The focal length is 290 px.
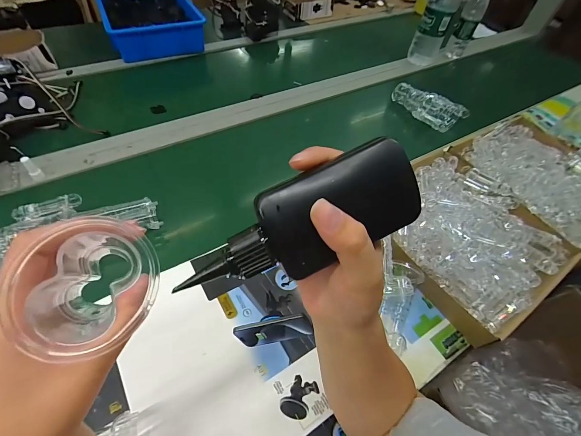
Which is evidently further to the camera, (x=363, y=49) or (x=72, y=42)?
(x=363, y=49)

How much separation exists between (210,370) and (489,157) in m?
0.69

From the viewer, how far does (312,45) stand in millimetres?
1393

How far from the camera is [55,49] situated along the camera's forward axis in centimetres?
114.5

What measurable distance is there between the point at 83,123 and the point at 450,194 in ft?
3.15

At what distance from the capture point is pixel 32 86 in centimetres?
71.3

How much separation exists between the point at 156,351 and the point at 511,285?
53.6cm

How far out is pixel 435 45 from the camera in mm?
992

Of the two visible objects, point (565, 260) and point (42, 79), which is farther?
point (42, 79)

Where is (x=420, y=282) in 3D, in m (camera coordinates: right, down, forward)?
(0.205, 0.101, 0.472)

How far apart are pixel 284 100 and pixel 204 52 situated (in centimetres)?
36.5

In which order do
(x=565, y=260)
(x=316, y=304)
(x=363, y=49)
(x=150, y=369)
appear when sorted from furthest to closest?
(x=363, y=49) > (x=565, y=260) > (x=150, y=369) > (x=316, y=304)

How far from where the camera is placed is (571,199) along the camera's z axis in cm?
59.7

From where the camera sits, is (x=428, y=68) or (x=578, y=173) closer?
(x=578, y=173)

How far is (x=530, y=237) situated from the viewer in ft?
1.71

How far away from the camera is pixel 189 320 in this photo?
440mm

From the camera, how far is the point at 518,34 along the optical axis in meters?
1.26

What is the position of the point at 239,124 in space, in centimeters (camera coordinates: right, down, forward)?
(-13.6, -24.6, 76.3)

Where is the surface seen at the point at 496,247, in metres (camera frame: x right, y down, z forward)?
(0.326, 0.046, 0.473)

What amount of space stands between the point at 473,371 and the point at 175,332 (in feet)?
1.82

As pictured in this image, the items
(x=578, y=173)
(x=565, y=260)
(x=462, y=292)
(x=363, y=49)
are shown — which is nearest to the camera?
(x=462, y=292)

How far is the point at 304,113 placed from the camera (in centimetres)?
77.5

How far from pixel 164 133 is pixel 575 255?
33.89 inches
